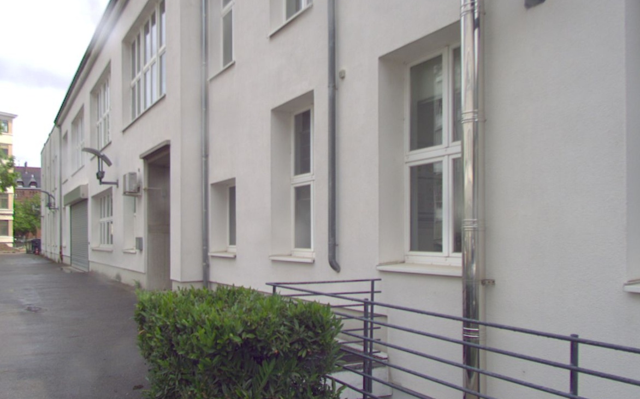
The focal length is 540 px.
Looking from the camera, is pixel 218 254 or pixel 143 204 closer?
pixel 218 254

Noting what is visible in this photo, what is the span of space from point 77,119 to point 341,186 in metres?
23.2

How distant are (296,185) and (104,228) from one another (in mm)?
14690

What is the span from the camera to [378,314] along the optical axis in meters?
6.52

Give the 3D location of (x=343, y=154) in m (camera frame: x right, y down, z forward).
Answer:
(0.29, -0.56, 7.20)

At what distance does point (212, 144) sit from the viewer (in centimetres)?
1128

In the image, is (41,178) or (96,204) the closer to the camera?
(96,204)

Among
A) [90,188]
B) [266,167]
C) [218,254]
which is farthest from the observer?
[90,188]

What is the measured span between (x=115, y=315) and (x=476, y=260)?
720 centimetres

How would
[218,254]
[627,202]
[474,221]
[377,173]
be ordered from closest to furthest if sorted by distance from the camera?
[627,202] → [474,221] → [377,173] → [218,254]

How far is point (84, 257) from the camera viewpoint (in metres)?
23.2

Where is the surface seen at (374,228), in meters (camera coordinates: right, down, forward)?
(0.64, 0.34, 6.66)

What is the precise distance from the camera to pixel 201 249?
1138cm

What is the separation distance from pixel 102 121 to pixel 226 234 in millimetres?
11943

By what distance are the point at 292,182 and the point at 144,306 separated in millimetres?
4343

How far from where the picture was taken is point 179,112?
37.3ft

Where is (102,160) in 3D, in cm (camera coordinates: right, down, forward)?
(-800, -143, 1934)

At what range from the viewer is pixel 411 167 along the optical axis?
6.75 meters

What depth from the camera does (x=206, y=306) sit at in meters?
10.9

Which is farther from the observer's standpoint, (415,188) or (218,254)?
(218,254)

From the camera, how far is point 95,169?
67.3 ft

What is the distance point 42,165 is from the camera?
142 feet

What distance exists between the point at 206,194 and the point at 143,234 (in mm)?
3514
